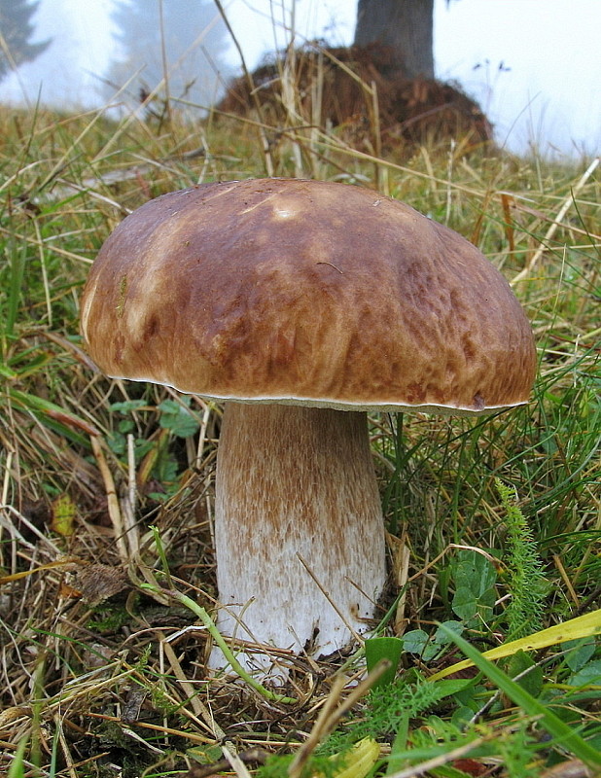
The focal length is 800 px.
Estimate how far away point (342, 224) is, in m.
0.246
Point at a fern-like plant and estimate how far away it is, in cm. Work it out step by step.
Location: (520, 570)
Endpoints: (499, 478), (528, 634)
Apparent size = √((528 - 499)² + (634 - 478)²) = 159 px
Physical size ≈ 5.1 cm
Distance from the camera = focal length · physical size / apparent size = 800 · 5.1 / 159 = 25.7 cm
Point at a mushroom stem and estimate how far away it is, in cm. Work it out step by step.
Location: (296, 527)
Endpoints: (292, 406), (300, 652)
Apparent size = √((300 - 292)² + (652 - 406)²) = 246 px
Physical size ≈ 9.1 cm
Distance from the camera = focal length · physical size / apparent size = 800 · 9.1 / 246 = 29.6 cm
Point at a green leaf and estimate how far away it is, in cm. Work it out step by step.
Location: (383, 653)
Endpoints: (383, 637), (383, 686)
Apparent size = 686 - 637 = 49 px
Physical size ≈ 1.5 cm
Distance from the camera = focal length · physical size / apparent size = 800 · 1.5 / 49 = 24.5 cm
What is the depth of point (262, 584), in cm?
29.4
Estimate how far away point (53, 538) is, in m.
0.358
